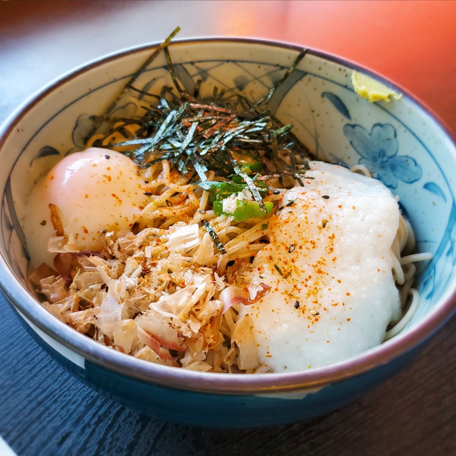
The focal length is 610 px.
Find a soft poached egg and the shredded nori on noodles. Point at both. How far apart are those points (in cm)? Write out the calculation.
Soft poached egg: at (83, 202), depth ≈ 22.8 cm
Shredded nori on noodles: at (209, 131), depth ≈ 25.4 cm
Gap across the image ≈ 5.5 cm
Depth gap = 25.4 - 22.8 = 2.6 cm
Distance = sqrt(gap across the image^2 + depth gap^2) = sqrt(5.5^2 + 2.6^2) = 6.1 cm
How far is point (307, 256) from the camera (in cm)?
21.7
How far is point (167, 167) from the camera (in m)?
0.25
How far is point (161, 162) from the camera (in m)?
0.25
